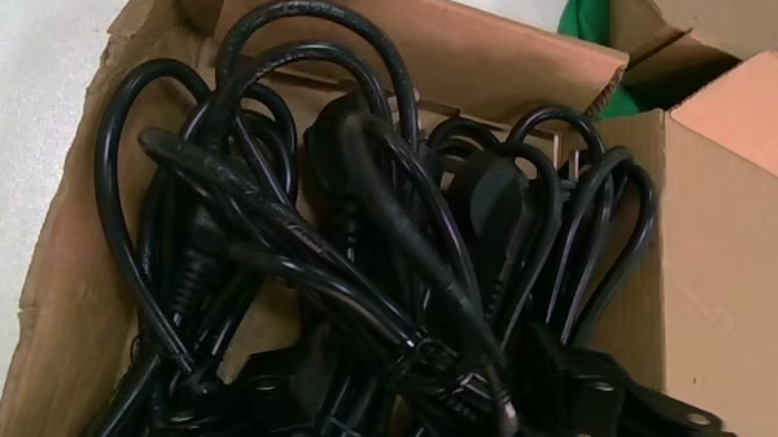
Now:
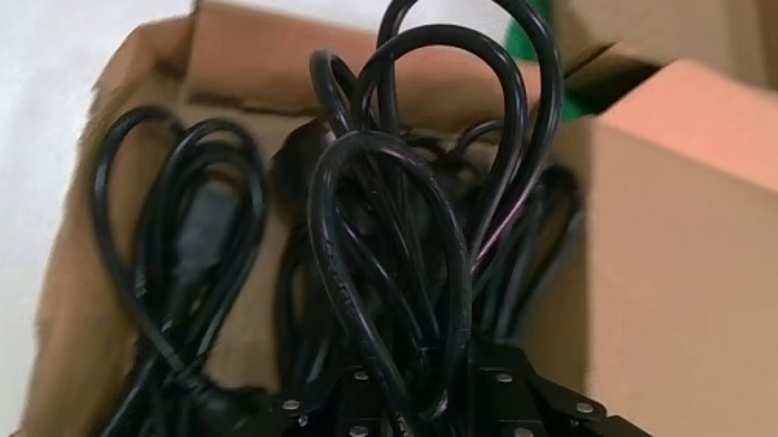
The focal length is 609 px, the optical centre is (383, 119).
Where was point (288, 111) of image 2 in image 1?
[324, 83]
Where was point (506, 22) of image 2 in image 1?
[560, 7]
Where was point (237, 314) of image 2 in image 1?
[255, 310]
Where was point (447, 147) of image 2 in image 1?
[501, 138]
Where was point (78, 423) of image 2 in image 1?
[61, 431]
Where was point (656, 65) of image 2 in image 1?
[737, 57]
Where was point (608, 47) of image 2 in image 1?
[682, 34]
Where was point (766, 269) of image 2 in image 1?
out of view
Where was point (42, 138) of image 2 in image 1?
[41, 91]
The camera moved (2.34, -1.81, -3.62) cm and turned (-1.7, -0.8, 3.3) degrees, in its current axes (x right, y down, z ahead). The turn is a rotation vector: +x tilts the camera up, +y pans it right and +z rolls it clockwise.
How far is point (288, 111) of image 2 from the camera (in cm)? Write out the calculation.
Same point in image 1: (324, 83)
Lens distortion: small
With the camera's turn undone = (324, 83) rotated by (1.7, 0.8, -3.3) degrees = (330, 68)
Parallax in y = 68 − 111 = -43 px
Pixels from centre = 68 − 119 = -51 px
Depth = (focal length × move down − pixels from centre × move ahead) / parallax = (609 × (-1.81) − (-51) × (-3.62)) / (-43) = (-1102.29 − 184.62) / (-43) = -1286.91 / (-43) = 29.9 cm
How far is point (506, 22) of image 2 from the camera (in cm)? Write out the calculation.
Same point in image 1: (560, 7)
Lens distortion: small
With the camera's turn undone = (560, 7) rotated by (1.7, 0.8, -3.3) degrees = (563, -23)
Parallax in x = 563 − 506 = 57 px
Pixels from centre = 563 − 383 = 180 px
Depth = (focal length × move right − pixels from centre × move ahead) / parallax = (609 × 2.34 − 180 × (-3.62)) / 57 = (1425.06 − (-651.6)) / 57 = 2076.66 / 57 = 36.4 cm
